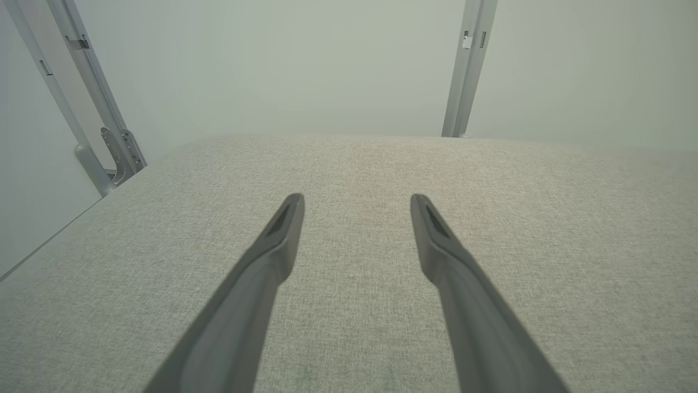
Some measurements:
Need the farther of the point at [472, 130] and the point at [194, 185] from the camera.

point at [472, 130]

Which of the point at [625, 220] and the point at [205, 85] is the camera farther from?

point at [205, 85]

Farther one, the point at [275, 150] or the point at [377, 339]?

point at [275, 150]

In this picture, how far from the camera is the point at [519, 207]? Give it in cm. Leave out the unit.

26.3

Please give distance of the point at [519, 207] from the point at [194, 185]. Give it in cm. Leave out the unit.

35.0

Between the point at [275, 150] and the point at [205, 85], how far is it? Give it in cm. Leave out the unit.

44.2

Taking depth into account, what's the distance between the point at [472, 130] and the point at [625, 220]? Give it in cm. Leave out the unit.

54.1

